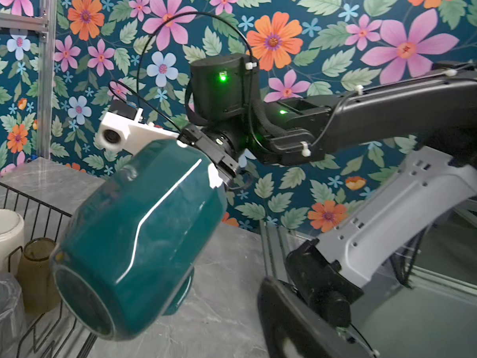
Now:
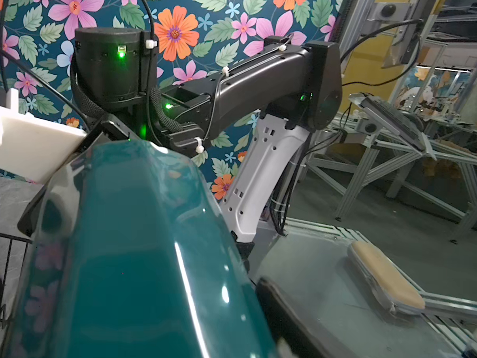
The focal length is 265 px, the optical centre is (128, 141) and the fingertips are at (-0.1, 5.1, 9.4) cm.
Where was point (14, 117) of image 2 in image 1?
[135, 125]
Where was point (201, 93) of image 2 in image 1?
[321, 106]
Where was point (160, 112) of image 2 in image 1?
[263, 119]
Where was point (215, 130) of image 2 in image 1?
[332, 145]
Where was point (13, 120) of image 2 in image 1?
[135, 127]
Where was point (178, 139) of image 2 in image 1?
[281, 143]
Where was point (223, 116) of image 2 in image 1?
[344, 131]
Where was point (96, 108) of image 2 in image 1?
[201, 120]
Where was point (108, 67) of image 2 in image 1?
[213, 87]
